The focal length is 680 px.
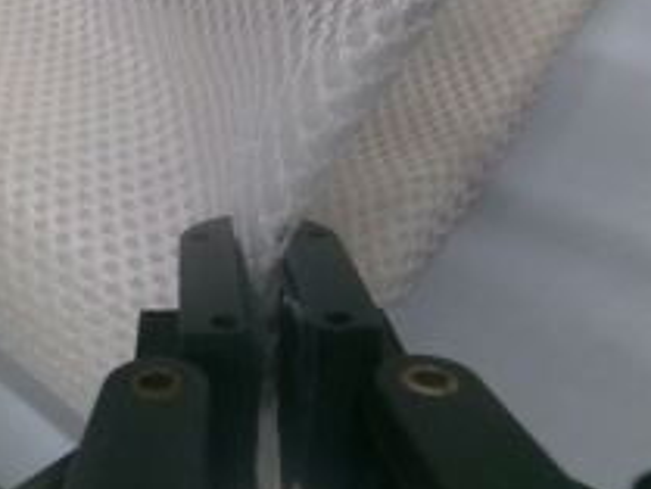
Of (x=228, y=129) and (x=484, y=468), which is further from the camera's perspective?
(x=228, y=129)

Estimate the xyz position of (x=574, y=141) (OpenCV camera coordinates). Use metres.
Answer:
(0.061, -0.026, 0.185)

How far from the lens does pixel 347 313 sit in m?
0.082

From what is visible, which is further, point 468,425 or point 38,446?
point 38,446

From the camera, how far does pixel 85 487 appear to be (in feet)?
0.180

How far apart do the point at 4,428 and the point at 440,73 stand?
0.449 ft

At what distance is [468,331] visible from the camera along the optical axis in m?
0.162

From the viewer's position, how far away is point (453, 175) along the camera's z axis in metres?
0.166

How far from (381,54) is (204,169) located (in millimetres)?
41

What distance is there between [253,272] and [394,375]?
3.6 centimetres

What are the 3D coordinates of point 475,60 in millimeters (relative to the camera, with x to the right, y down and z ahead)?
(37, -47, 182)

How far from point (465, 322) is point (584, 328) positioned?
0.079 feet

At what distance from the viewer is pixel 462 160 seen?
0.557 ft

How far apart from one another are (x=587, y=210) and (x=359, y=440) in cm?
11.4

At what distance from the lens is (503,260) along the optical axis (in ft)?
0.557

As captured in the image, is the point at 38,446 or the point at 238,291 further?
the point at 38,446

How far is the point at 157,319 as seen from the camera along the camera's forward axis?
0.087 m

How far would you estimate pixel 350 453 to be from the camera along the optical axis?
3.20 inches

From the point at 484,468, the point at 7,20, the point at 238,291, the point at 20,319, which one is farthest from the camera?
the point at 7,20

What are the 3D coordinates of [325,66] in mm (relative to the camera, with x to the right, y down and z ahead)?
(0, -30, 117)

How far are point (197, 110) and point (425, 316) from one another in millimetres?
71

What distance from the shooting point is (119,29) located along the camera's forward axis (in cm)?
17.6

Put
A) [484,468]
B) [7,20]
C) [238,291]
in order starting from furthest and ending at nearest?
[7,20] → [238,291] → [484,468]
